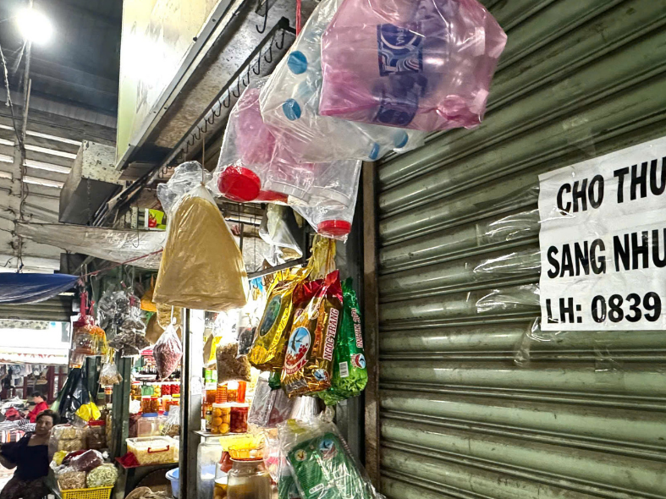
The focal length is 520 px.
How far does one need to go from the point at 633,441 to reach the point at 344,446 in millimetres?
1248

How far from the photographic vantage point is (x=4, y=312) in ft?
43.3

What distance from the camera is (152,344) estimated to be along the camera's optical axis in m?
6.93

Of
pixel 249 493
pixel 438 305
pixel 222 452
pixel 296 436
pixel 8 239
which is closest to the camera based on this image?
pixel 438 305

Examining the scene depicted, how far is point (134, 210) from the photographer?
6561 mm

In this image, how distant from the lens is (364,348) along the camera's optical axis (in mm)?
2073

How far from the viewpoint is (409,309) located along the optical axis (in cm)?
201

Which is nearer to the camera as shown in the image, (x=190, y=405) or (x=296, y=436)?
(x=296, y=436)

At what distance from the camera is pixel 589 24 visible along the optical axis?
1.41 m

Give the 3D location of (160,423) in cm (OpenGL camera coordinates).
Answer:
(-276, -281, -847)

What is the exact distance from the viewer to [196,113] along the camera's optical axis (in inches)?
138

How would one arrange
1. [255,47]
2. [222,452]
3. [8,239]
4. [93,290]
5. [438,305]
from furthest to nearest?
[8,239] > [93,290] > [222,452] > [255,47] > [438,305]

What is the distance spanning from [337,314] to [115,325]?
5.85 meters

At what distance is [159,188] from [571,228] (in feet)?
8.04

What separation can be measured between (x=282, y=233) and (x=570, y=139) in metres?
1.89

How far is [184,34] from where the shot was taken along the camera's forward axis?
293cm

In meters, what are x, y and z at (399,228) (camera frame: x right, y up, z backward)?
(0.27, 0.08, -2.11)

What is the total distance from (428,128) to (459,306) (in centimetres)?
73

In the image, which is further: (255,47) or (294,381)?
(255,47)

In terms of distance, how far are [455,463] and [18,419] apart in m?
19.4

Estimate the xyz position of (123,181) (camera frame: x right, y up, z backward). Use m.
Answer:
(-2.30, 0.75, -5.98)

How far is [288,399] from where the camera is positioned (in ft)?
9.13

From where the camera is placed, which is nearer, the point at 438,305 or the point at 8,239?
the point at 438,305
